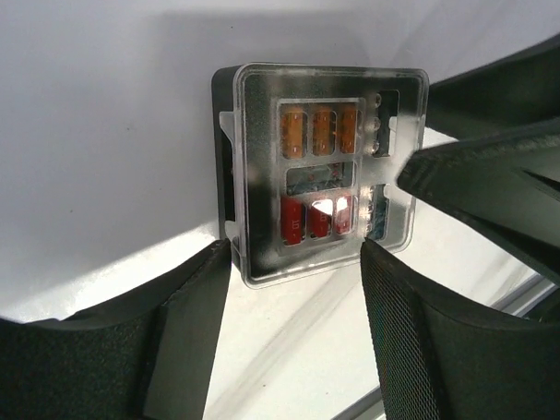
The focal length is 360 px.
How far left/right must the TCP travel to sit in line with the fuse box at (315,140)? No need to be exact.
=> Right 1 cm
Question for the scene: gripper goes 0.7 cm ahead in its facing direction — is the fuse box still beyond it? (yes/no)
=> Yes
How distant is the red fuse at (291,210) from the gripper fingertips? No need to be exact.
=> 2 cm
